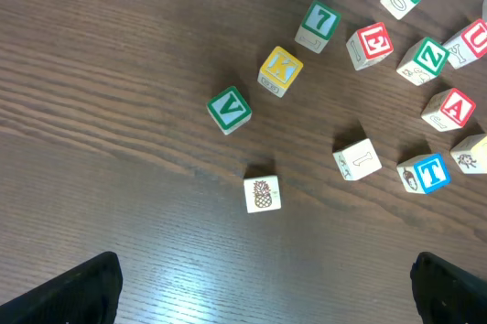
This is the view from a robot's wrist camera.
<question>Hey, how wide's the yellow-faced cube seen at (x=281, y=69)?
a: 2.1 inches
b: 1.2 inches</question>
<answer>b: 1.2 inches</answer>
